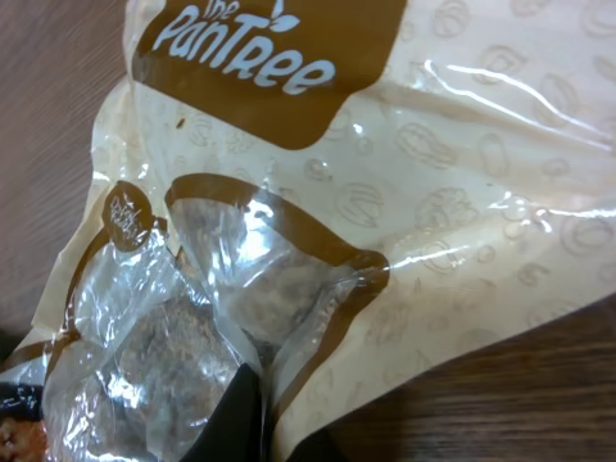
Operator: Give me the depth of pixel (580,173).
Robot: 8.2 centimeters
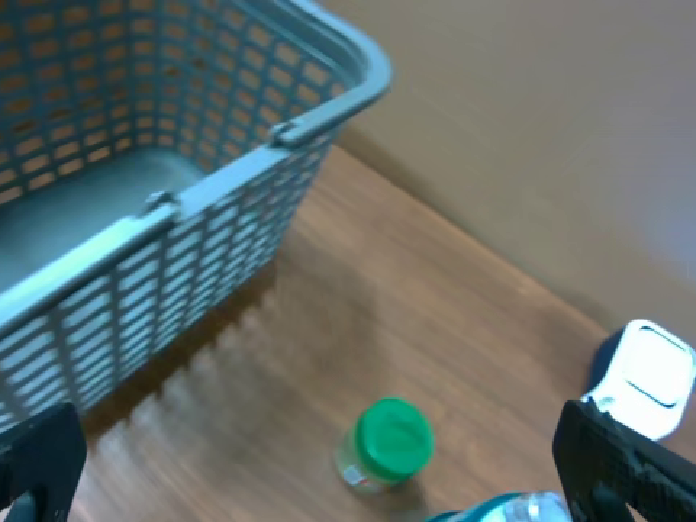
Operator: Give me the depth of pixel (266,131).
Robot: 49.9 centimeters
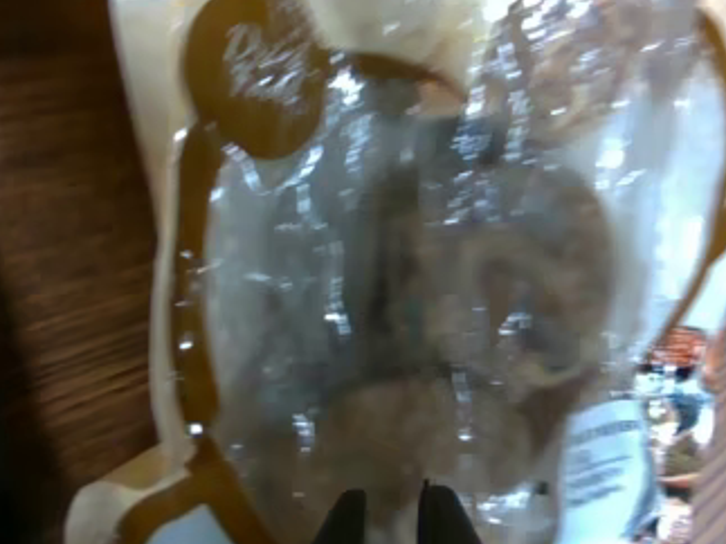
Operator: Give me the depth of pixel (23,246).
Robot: 10.1 centimeters
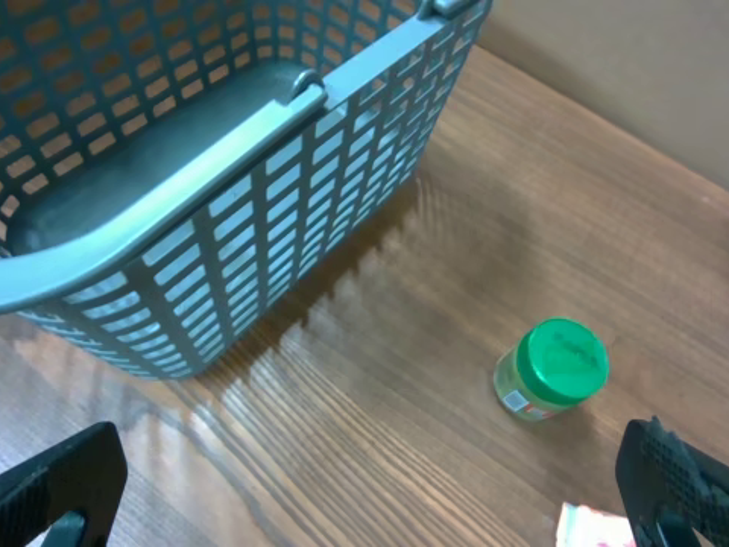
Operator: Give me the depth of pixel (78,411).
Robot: 40.1 centimeters
